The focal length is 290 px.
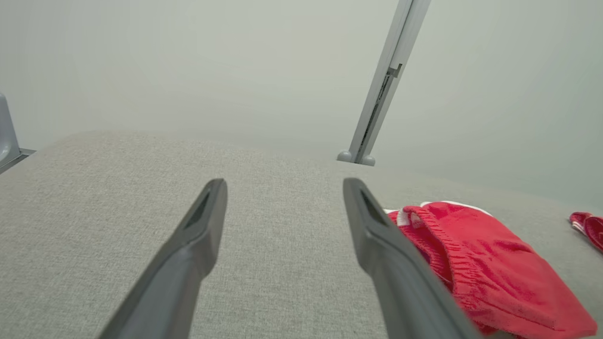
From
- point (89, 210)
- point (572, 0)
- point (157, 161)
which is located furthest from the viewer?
point (572, 0)

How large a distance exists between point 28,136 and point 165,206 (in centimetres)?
82.8

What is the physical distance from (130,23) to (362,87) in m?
0.595

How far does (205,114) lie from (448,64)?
0.658 meters

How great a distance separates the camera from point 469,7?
27.28 inches

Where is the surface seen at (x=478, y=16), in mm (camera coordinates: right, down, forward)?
(428, -371, 705)

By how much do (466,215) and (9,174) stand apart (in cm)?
52.9

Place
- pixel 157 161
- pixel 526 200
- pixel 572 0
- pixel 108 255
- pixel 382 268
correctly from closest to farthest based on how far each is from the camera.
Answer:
pixel 382 268
pixel 108 255
pixel 157 161
pixel 526 200
pixel 572 0

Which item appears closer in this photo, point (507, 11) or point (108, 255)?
point (108, 255)

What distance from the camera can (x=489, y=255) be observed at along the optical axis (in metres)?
0.264

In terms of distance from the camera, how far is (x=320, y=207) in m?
0.360

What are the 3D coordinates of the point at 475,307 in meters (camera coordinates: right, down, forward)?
(0.129, 0.103, 0.218)

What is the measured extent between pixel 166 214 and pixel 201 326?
0.129 m

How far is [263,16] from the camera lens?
0.682 metres

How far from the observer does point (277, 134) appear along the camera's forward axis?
0.836 m

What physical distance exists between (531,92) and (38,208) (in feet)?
3.513

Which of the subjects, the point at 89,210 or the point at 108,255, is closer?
the point at 108,255

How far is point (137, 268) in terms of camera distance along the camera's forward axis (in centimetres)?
23.7

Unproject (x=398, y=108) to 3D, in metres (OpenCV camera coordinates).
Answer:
(0.266, -0.168, 0.815)

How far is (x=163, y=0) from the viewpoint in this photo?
651 mm

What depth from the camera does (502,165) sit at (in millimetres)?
923

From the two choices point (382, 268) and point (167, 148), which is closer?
point (382, 268)

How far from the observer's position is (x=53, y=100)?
752mm
